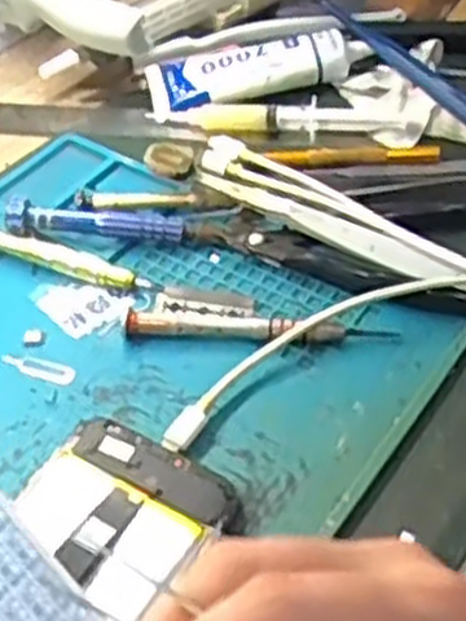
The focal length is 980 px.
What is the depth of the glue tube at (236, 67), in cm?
56.0
